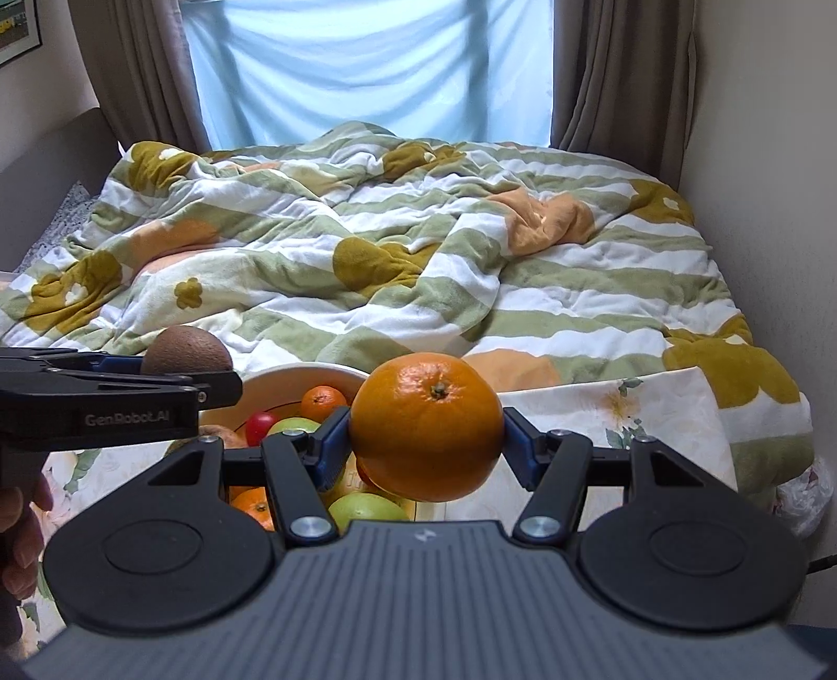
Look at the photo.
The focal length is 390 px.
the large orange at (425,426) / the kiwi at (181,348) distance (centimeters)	15
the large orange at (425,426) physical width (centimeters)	5
